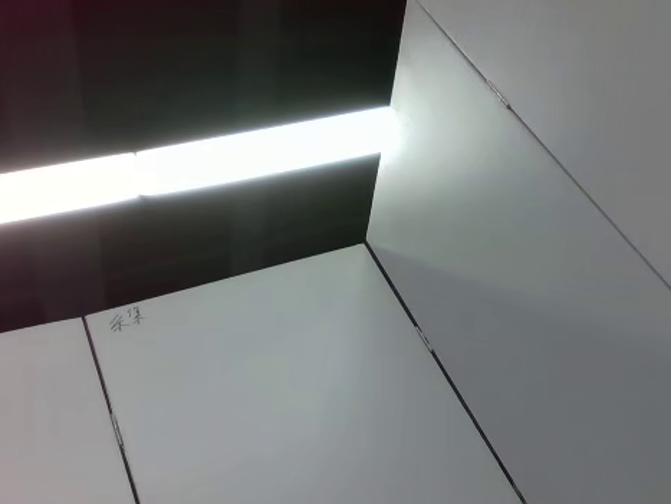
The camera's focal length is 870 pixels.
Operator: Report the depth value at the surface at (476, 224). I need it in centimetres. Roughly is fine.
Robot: 100 centimetres
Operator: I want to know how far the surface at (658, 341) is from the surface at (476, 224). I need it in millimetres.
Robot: 305 millimetres
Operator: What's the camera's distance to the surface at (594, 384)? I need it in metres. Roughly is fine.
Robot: 0.84 metres
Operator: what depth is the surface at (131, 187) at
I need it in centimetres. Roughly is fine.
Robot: 209 centimetres
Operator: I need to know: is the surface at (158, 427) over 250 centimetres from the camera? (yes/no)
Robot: no
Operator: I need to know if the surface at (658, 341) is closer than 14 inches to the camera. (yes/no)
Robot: no
